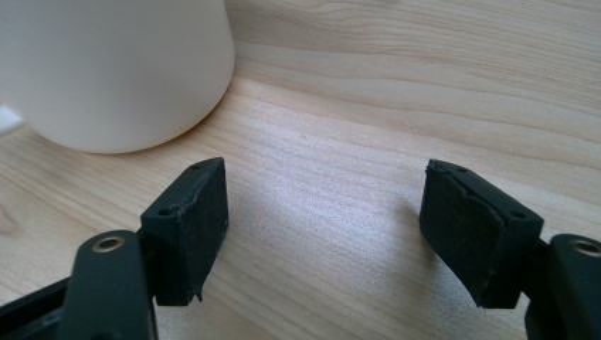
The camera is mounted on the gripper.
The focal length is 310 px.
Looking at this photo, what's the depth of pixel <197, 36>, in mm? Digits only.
99
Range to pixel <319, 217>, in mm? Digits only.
106
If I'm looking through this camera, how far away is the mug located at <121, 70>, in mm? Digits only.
87
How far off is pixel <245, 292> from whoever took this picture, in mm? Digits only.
95
